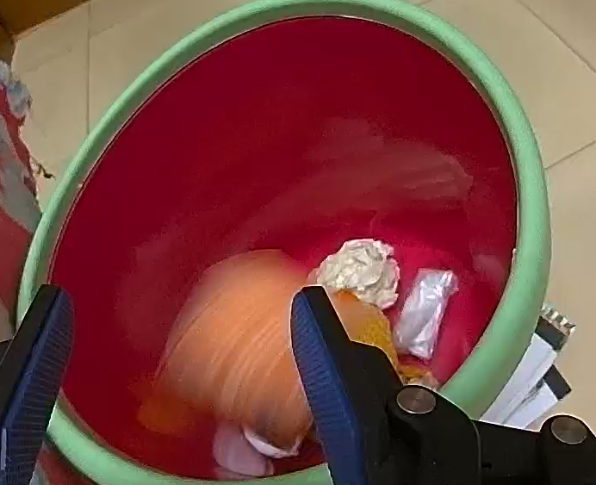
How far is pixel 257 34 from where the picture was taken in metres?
0.272

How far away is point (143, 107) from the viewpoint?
0.940ft

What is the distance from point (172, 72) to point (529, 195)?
20.3cm

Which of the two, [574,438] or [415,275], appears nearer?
[574,438]

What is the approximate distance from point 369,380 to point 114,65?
134.5 centimetres

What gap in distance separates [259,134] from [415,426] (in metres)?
0.272

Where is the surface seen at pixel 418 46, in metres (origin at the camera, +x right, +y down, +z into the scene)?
(0.059, -0.088, 0.232)

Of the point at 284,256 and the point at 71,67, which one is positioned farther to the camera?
the point at 71,67

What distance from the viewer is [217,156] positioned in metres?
0.330

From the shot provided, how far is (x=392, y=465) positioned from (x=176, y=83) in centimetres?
25.9

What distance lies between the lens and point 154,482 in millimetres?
162

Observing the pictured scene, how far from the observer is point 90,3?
1.489m

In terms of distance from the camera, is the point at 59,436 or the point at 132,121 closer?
the point at 59,436

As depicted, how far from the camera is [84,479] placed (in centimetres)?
18.5

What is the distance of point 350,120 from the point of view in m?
0.317

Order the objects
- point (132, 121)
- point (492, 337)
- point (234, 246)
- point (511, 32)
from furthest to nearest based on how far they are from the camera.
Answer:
point (511, 32)
point (234, 246)
point (132, 121)
point (492, 337)

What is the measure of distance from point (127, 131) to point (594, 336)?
0.646 metres

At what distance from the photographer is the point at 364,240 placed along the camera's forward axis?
1.400 feet

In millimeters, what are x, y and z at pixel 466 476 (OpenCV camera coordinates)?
(25, 33, 68)

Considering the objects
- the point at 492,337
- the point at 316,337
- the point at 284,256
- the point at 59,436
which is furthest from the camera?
the point at 284,256

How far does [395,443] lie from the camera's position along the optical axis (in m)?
0.079

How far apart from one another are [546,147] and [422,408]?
0.835 m

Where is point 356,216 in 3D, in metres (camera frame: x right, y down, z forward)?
(0.046, -0.019, 0.413)
